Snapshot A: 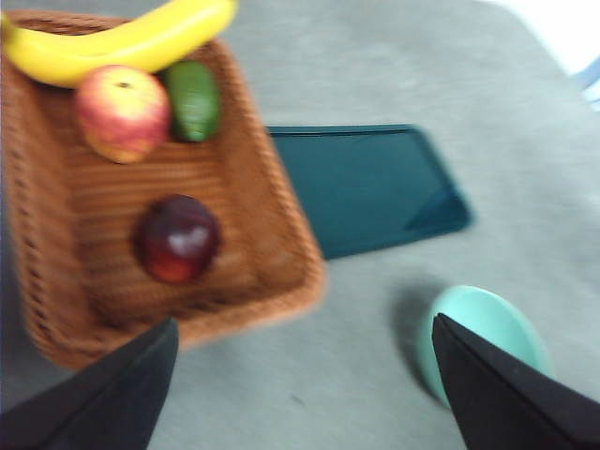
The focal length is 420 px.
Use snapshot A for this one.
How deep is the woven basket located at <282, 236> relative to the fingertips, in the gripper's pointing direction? 0.221 m
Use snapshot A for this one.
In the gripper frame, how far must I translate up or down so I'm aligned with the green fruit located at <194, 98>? 0.045 m up
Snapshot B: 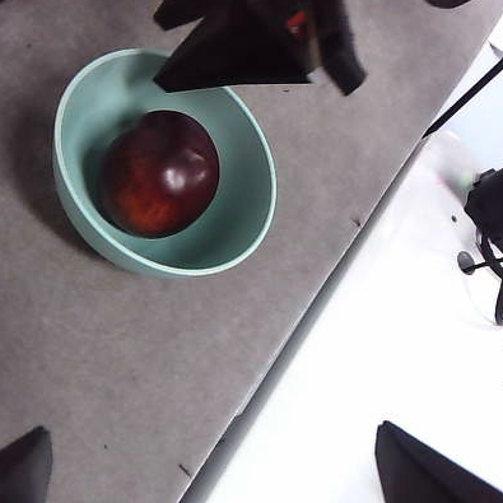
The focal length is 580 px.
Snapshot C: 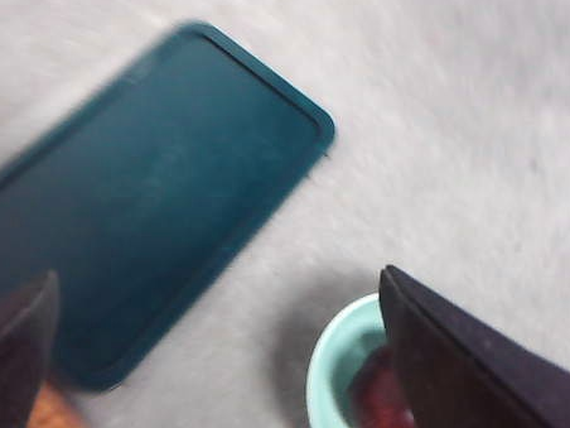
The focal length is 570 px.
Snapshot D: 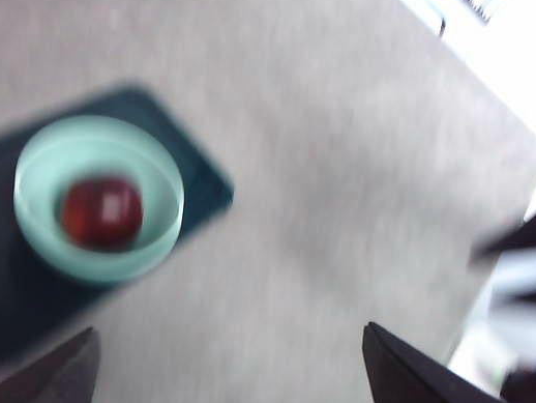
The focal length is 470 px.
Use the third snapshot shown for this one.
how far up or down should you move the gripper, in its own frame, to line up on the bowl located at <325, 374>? 0.190 m down
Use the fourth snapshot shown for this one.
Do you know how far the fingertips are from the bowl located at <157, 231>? 0.264 m
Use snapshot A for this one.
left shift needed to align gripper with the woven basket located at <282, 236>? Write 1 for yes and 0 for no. 1
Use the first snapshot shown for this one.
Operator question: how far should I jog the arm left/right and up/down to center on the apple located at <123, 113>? 0.138 m to the left; 0.038 m up
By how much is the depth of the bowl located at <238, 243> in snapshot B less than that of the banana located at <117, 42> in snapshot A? 0.051 m
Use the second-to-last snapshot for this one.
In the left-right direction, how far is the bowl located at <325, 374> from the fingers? 0.065 m to the right
